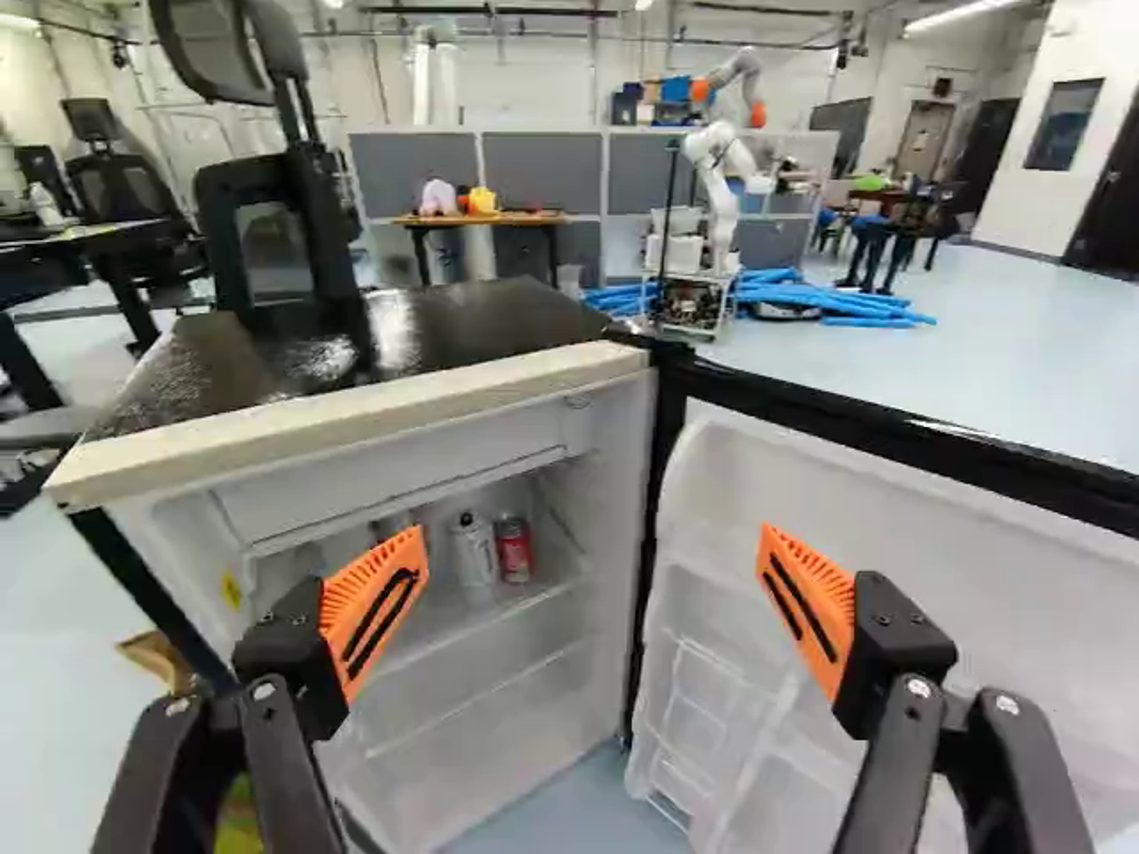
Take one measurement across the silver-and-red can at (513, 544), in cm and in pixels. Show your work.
Actual size ≈ 10.4 cm
Endpoints: (513, 516), (513, 582)
Size in the image = 582 − 516 = 66 px
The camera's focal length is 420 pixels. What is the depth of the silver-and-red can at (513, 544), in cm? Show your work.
Depth = focal length × actual size ÷ size in the image = 420 × 10.4 ÷ 66 = 66.2 cm
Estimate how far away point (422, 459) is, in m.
0.434
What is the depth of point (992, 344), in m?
2.762
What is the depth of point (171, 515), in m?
0.292
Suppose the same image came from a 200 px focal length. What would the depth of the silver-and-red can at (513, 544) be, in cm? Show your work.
Depth = focal length × actual size ÷ size in the image = 200 × 10.4 ÷ 66 = 31.5 cm
